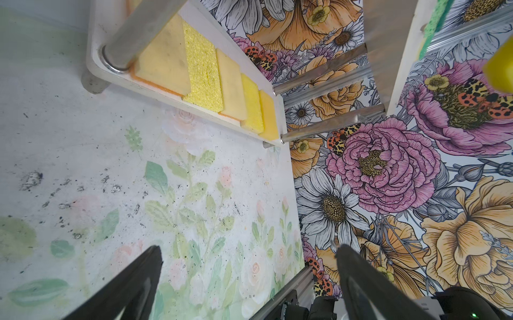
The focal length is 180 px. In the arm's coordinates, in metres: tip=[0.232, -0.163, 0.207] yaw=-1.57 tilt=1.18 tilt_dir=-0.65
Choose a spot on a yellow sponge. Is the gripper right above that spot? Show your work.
Yellow sponge: at (253, 122)
Spot straight below the gripper: (100, 241)
Error right in the image ~ 0.202 m
Error up in the image ~ 0.214 m
Image right, in the arm's axes = (cos(yaw), sin(yaw)) = (cos(-1.57), sin(-1.57)) = (0.001, -1.000)
Image up, in the arm's axes = (-sin(yaw), cos(yaw)) = (1.000, 0.001)
Move = error right * image right + error up * image up = 0.202 * (0.001, -1.000) + 0.214 * (1.000, 0.001) = (0.214, -0.202) m
New position = tip + move = (0.232, -0.163) + (0.214, -0.202) = (0.446, -0.365) m
Distance to move = sqrt(0.214**2 + (-0.202)**2) = 0.294 m
Lined up (within 0.02 m)? 0.294 >= 0.02, so no
